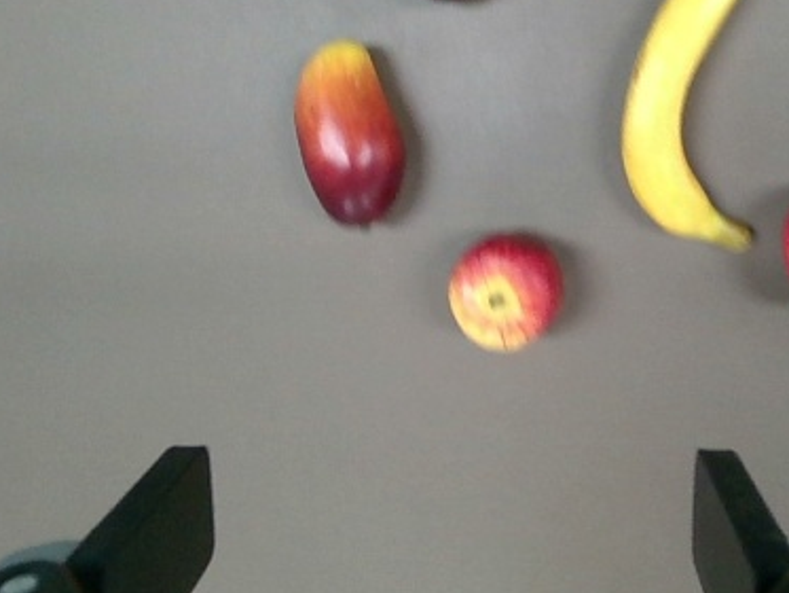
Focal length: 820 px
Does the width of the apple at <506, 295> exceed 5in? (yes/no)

No

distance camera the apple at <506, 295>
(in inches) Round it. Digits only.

20

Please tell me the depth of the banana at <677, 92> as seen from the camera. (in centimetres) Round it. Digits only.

50

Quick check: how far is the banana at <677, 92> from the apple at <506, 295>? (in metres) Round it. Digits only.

0.16

